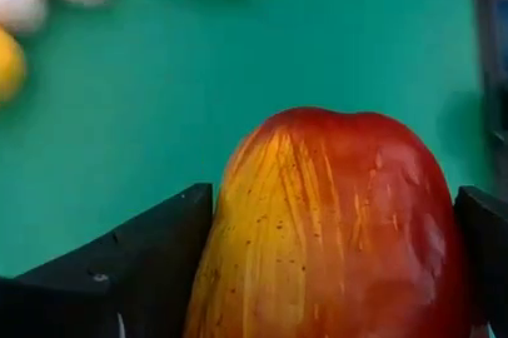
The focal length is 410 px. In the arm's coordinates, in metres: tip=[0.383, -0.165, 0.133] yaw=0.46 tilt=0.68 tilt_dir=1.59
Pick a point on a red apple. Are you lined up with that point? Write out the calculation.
Red apple: at (337, 239)
Spot straight below the gripper: (325, 203)
Error right in the image ~ -0.009 m (as if seen from straight overhead; perspective puts the point's pixel right of the landing spot)
Error up in the image ~ -0.010 m
Image right, in the arm's axes = (cos(yaw), sin(yaw)) = (cos(0.46), sin(0.46)) = (0.896, 0.444)
Image up, in the arm's axes = (-sin(yaw), cos(yaw)) = (-0.444, 0.896)
Move = error right * image right + error up * image up = -0.009 * (0.896, 0.444) + (-0.010) * (-0.444, 0.896) = (-0.004, -0.013) m
New position = tip + move = (0.383, -0.165) + (-0.004, -0.013) = (0.379, -0.178) m
Length of the move = sqrt((-0.004)**2 + (-0.013)**2) = 0.014 m
Lined up (within 0.02 m)? 0.014 < 0.02, so yes
